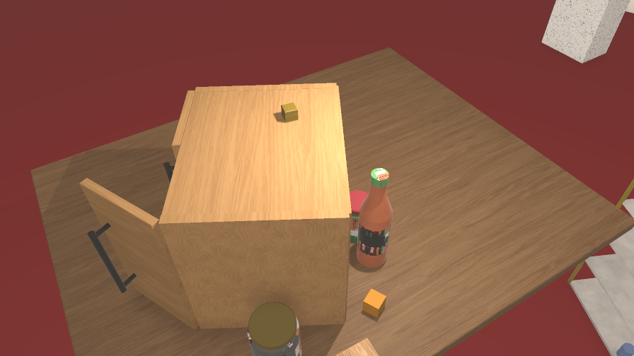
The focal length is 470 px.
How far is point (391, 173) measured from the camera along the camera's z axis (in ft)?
3.688

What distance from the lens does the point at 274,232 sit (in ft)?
2.161

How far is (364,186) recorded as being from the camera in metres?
1.094

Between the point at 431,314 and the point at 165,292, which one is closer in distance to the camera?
the point at 165,292

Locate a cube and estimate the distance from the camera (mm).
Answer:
[373, 303], 844 mm

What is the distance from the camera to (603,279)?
1588 millimetres

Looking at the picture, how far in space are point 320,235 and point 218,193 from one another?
0.159m

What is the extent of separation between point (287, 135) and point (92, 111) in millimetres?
2189

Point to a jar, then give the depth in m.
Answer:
[274,331], 0.714 m

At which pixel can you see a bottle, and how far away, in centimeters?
(374,222), 83.8 centimeters

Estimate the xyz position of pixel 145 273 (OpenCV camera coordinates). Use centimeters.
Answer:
(-29.0, 16.1, 79.6)

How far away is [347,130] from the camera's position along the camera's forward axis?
1242 millimetres

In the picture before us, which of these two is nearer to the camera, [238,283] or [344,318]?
[238,283]

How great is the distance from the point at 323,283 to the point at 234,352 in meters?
0.212

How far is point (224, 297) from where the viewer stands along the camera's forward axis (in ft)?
2.543

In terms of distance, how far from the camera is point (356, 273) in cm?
92.6

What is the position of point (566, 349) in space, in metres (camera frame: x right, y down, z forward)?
(0.838, 0.579, 1.581)

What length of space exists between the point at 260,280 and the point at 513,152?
0.749m

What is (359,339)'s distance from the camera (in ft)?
2.721
